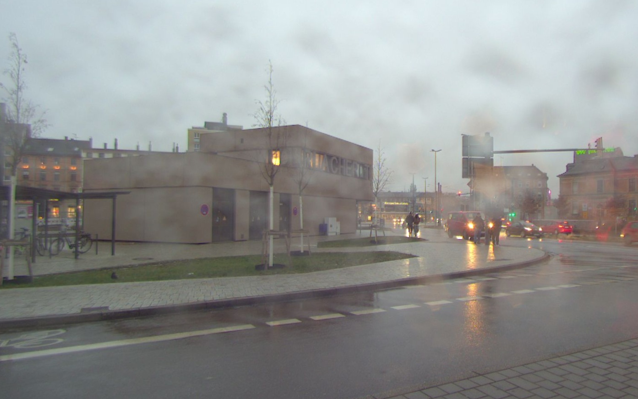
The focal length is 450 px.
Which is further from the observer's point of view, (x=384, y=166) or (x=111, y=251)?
(x=384, y=166)

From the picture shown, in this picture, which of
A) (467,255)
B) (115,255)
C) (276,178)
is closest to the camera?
(467,255)

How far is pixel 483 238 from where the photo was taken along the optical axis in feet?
81.6

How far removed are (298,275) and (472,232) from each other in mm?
17997

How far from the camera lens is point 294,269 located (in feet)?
39.7

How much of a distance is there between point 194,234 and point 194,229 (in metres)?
0.23

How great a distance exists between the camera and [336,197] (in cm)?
3662

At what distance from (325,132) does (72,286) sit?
87.6 feet

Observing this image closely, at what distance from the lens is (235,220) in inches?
1031

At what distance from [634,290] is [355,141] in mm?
32456

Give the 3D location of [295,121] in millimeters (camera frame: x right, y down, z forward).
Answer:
(-1587, -5183, 31656)

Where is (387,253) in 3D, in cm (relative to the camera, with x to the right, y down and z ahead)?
(267, 201, 1734)

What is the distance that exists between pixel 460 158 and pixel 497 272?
51.5ft

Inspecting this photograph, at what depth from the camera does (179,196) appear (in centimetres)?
2413

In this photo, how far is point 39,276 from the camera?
12.8 m

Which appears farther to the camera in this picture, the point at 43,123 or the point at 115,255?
the point at 115,255

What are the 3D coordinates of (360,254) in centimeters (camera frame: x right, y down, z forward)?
(156, 198, 1669)

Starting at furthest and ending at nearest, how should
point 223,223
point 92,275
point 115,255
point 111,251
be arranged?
point 223,223 → point 111,251 → point 115,255 → point 92,275

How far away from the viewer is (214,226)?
25.2 metres

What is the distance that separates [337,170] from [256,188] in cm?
1039

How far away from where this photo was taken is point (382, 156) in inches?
1031

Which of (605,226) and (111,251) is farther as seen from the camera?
(605,226)

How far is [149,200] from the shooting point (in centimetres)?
2524
